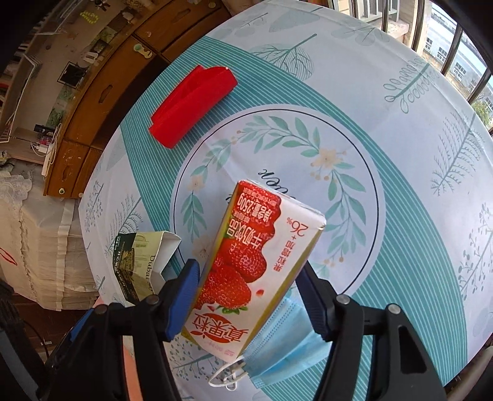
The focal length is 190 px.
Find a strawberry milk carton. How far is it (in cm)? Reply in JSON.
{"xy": [267, 236], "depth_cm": 10.1}
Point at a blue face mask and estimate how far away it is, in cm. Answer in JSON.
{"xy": [286, 347], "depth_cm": 12.4}
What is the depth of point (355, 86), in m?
0.131
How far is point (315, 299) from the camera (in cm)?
8.2
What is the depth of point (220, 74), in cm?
12.4
